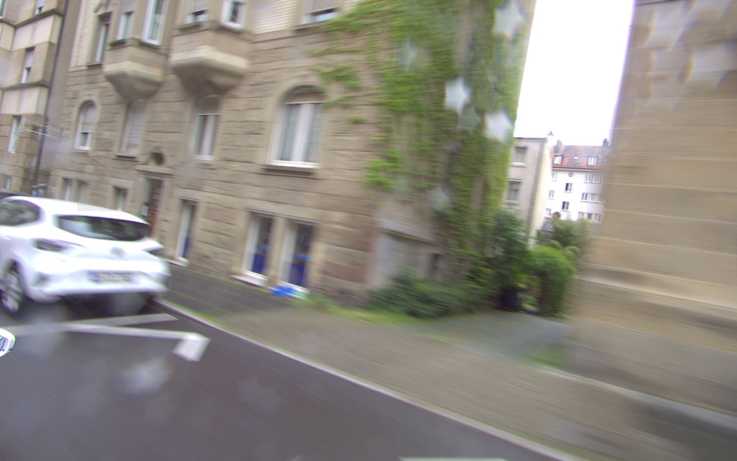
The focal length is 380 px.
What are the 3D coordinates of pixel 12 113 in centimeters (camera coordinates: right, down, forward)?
(-1764, -604, 1867)

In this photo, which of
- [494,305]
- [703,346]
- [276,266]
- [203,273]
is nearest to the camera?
[703,346]

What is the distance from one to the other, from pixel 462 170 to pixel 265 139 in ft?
19.7

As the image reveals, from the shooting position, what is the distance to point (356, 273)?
7565 millimetres

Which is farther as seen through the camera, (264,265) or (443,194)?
(443,194)

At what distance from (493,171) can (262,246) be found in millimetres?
10370

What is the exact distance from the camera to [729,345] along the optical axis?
15.1 ft

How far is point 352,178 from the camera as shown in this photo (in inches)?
305

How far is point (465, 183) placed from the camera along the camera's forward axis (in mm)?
12329

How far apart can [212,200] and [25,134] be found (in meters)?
14.4

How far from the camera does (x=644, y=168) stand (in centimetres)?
528

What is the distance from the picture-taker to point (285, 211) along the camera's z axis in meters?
8.69

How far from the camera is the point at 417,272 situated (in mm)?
9767

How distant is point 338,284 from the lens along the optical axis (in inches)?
301

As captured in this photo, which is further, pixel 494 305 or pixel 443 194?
pixel 494 305

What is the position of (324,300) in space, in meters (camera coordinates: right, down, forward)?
(-0.92, 1.16, 7.65)

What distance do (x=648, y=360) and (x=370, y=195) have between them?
5092mm

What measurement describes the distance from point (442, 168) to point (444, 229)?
1853mm

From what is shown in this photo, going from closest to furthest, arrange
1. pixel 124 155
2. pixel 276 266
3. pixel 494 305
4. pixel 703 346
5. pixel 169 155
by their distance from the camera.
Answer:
pixel 703 346 < pixel 276 266 < pixel 169 155 < pixel 124 155 < pixel 494 305

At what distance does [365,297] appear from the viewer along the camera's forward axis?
7.98 meters

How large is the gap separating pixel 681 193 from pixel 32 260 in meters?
8.26

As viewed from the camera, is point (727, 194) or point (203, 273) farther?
point (203, 273)

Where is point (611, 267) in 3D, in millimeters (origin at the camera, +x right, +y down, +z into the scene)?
(3403, 360, 5349)
